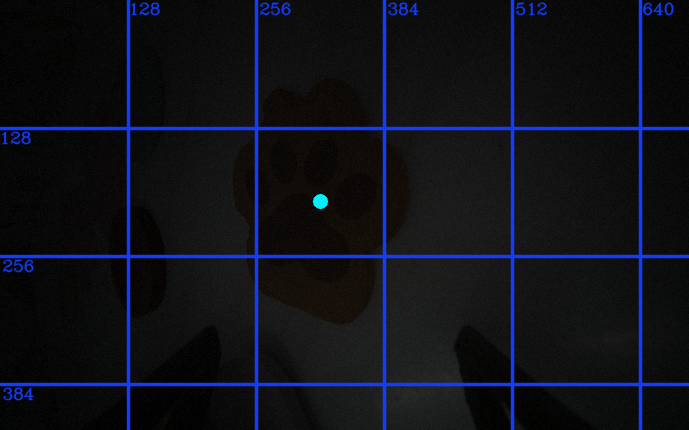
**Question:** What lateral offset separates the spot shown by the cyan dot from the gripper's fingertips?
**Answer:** 0.6 centimeters to the left.

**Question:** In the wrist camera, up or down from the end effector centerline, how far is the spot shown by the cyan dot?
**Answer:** 3.0 centimeters up.

